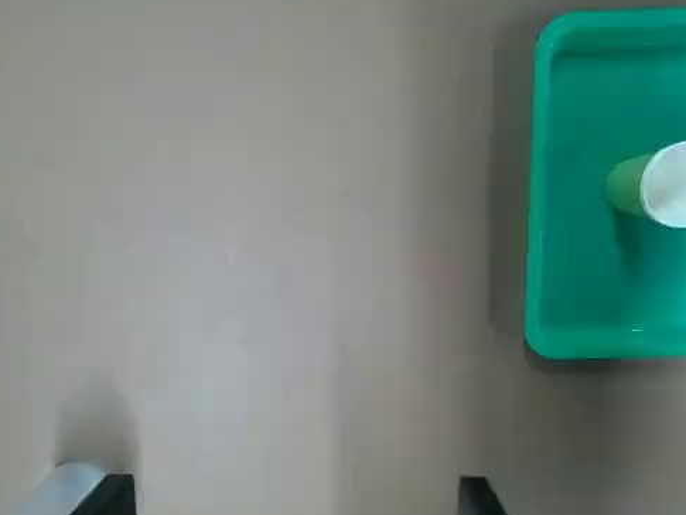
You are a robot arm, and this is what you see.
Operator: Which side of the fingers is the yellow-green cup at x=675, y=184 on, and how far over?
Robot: Right: 28.7 centimetres
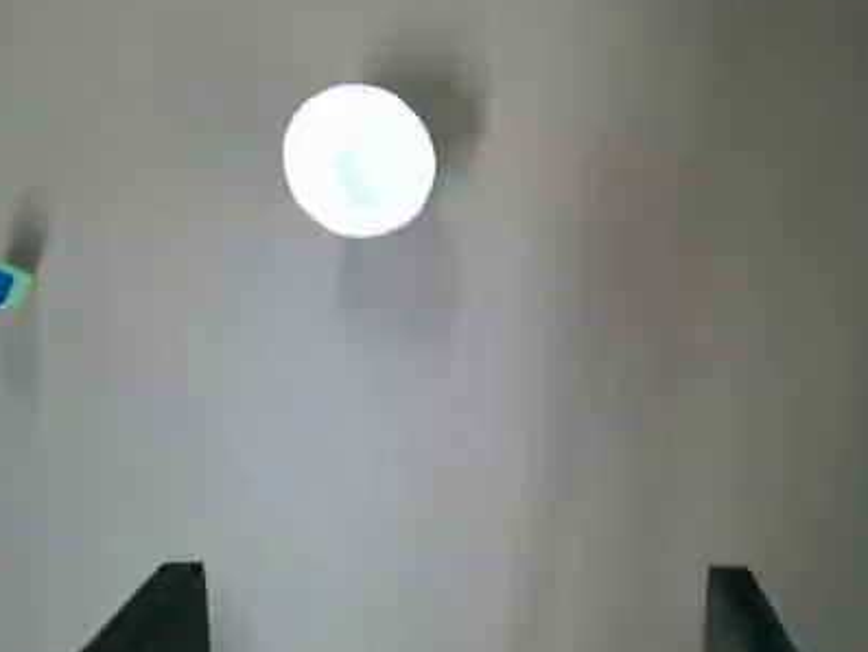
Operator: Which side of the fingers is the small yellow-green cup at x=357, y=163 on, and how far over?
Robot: Left: 7.1 centimetres
